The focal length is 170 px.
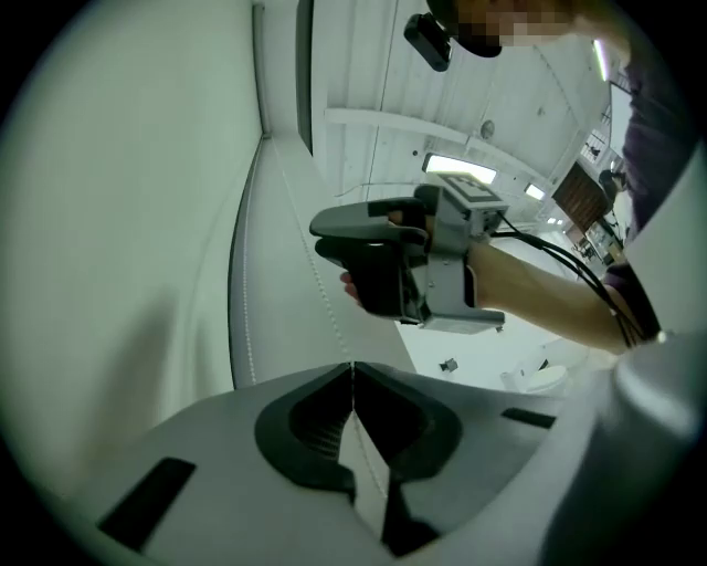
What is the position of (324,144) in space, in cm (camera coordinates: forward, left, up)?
(103.0, 21.6, 104.3)

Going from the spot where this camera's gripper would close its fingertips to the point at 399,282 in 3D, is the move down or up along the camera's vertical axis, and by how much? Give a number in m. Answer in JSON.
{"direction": "up", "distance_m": 0.054}

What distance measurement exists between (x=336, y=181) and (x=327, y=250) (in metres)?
1.72

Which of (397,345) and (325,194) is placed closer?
(397,345)

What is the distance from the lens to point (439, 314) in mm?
108

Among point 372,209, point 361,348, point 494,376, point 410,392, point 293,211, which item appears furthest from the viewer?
point 494,376

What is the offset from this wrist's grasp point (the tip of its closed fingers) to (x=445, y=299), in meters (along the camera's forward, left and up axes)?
(0.001, -0.059, 0.042)

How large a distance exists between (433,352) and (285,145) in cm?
233.1

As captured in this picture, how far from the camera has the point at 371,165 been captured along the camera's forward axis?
1515 mm

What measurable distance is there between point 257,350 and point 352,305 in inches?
6.01

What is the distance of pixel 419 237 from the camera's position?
0.414 feet

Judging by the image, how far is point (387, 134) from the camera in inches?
49.67

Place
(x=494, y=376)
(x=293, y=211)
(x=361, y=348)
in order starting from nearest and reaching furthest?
(x=361, y=348), (x=293, y=211), (x=494, y=376)

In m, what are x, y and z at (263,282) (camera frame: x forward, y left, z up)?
(0.258, 0.149, 0.001)

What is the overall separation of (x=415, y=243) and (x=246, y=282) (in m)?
0.26

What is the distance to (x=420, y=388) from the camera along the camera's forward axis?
67 mm

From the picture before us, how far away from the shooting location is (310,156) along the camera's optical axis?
0.57 meters

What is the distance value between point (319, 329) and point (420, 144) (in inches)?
82.83

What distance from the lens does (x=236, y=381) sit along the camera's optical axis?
6.93 inches

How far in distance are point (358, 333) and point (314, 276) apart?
0.12 m

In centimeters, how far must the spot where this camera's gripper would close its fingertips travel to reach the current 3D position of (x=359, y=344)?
11.9

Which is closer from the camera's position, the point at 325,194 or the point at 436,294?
the point at 436,294

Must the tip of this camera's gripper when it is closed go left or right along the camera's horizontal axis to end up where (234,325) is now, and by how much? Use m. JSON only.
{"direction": "left", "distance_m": 0.185}

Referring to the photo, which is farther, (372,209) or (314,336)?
(314,336)

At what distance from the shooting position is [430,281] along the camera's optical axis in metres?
0.12

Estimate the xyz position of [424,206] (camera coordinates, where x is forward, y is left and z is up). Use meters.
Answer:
(0.135, -0.064, 0.069)

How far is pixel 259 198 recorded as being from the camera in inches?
15.07
